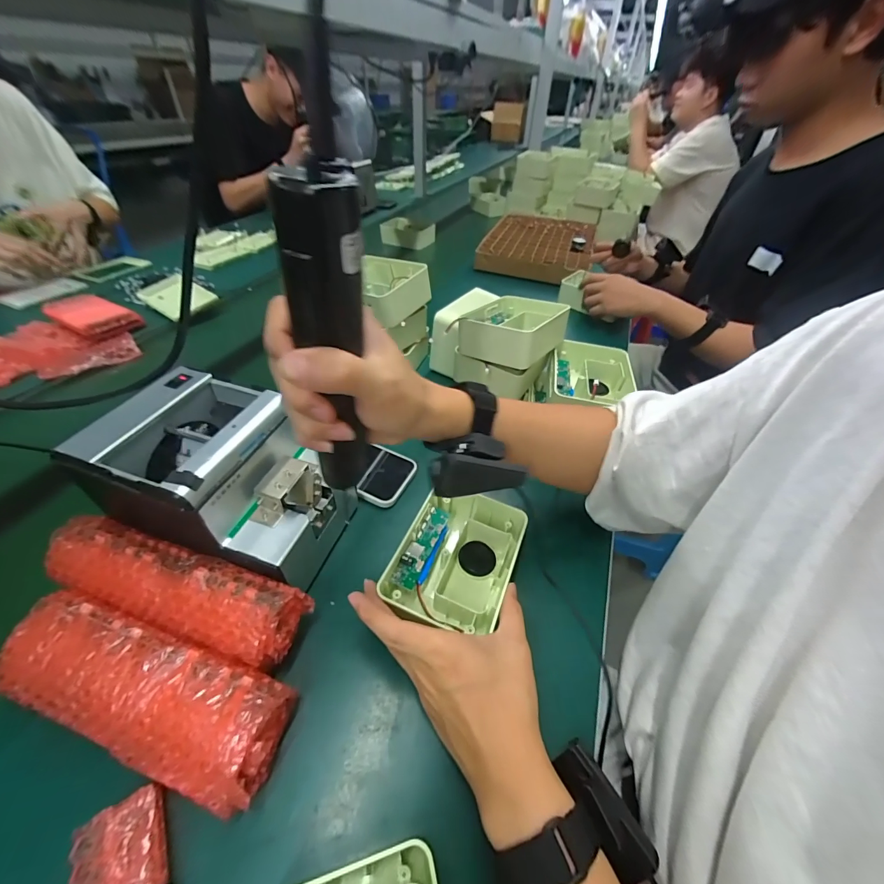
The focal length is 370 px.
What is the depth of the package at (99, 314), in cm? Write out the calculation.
Endpoints: (42, 308), (145, 322)
True size ≈ 19.3 cm
Size in the image = sqrt((145 - 42)^2 + (322 - 308)^2) = 104 px
Distance from the camera = focal length * true size / size in the image = 370 * 19.3 / 104 = 68.7 cm
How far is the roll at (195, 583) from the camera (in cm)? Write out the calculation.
Endpoints: (50, 539), (296, 634)
True size ≈ 21.4 cm
Size in the image = sqrt((296 - 50)^2 + (634 - 539)^2) = 264 px
Distance from the camera = focal length * true size / size in the image = 370 * 21.4 / 264 = 30.0 cm
